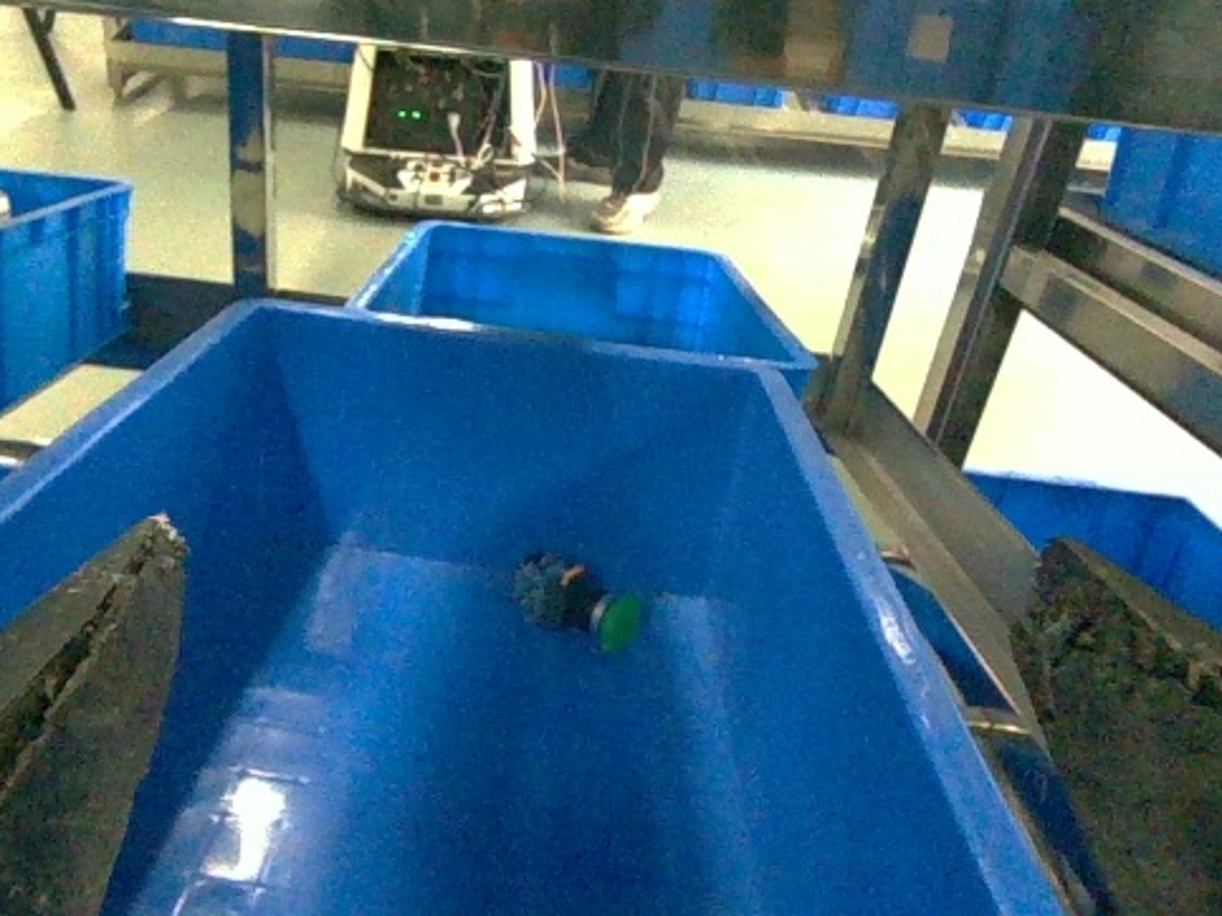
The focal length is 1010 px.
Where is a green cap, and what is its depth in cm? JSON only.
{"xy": [618, 626], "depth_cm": 61.3}
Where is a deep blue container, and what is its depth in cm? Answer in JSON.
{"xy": [661, 297], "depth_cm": 110.1}
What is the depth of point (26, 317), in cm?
88.8
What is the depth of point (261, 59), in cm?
97.2
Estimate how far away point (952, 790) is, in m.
0.287
